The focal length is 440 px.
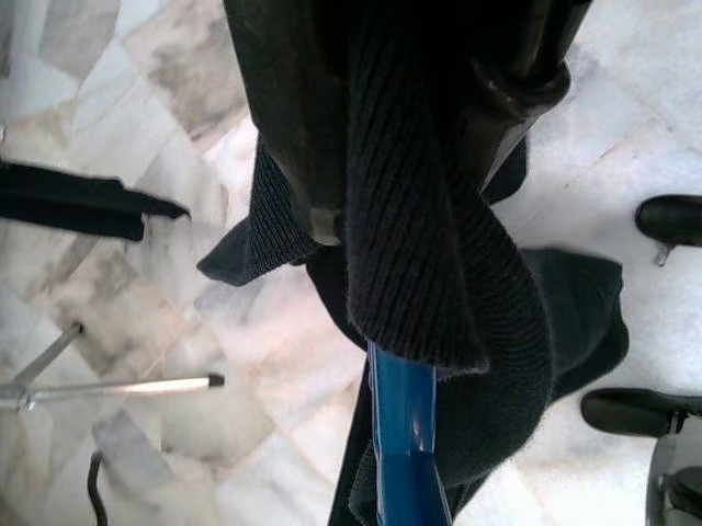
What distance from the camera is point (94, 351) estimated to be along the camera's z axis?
1063 mm

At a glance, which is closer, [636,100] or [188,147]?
[636,100]

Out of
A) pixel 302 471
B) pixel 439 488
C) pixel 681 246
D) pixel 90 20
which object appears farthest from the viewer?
pixel 90 20

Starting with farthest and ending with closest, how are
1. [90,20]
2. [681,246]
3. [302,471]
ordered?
1. [90,20]
2. [302,471]
3. [681,246]

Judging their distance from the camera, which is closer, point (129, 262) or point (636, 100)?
point (636, 100)

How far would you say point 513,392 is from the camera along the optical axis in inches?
4.07

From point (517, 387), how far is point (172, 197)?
975mm

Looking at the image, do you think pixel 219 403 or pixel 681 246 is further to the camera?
pixel 219 403

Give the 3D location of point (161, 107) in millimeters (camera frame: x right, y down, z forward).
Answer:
(-421, -361, 952)

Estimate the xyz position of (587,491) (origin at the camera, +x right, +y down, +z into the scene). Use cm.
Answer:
(35.9, 33.7, 66.2)

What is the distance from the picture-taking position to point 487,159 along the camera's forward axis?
2.84 inches

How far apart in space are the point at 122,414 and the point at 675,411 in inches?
43.16

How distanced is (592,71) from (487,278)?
2.353 feet

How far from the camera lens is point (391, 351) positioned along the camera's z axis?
61 mm

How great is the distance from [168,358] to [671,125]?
102.1 centimetres

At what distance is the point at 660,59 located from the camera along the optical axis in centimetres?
60.8

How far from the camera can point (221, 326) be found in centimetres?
92.1

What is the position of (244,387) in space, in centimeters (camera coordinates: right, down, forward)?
(-22.6, 24.1, 90.6)

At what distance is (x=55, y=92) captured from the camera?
3.547 feet

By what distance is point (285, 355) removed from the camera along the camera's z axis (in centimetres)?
86.7

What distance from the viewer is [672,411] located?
0.581m

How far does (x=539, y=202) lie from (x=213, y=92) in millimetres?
678

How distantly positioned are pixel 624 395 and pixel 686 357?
9.6cm
